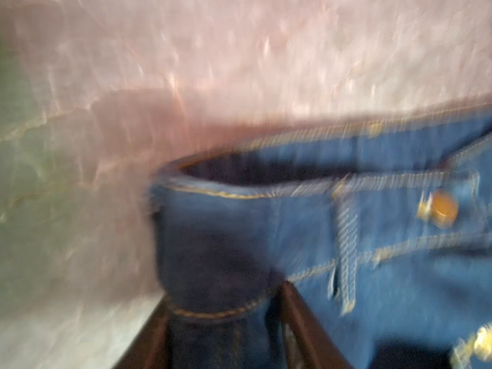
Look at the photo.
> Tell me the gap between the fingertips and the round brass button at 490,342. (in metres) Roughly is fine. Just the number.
0.15
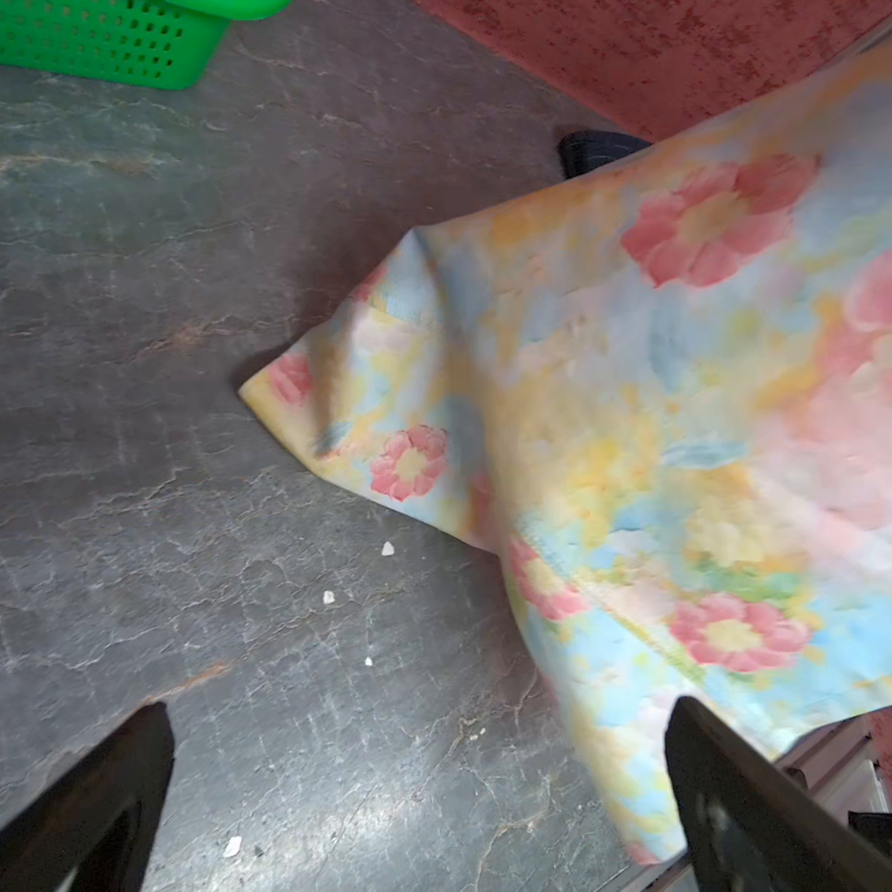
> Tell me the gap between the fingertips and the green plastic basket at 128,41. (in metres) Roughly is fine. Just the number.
0.33
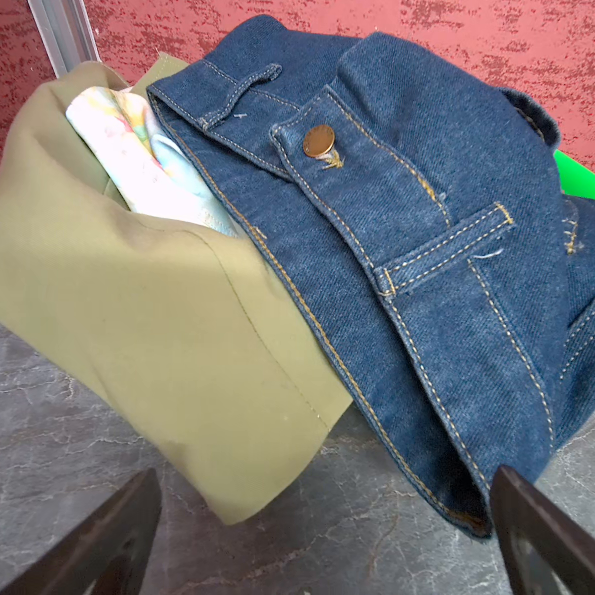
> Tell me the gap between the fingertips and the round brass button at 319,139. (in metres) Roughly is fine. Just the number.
0.14
